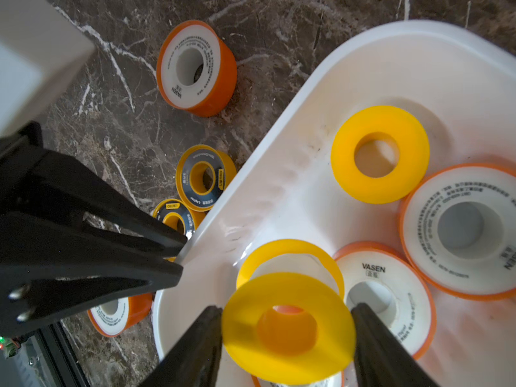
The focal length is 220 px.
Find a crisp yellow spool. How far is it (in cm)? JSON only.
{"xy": [284, 246], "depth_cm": 11.1}
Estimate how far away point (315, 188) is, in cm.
17.6
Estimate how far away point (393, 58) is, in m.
0.118
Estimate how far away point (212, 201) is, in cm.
19.3
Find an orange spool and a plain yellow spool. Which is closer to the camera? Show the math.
Orange spool: at (196, 63), depth ≈ 20.9 cm
Plain yellow spool: at (387, 124), depth ≈ 13.6 cm
Comparison: 13.6 < 20.9
Closer: plain yellow spool
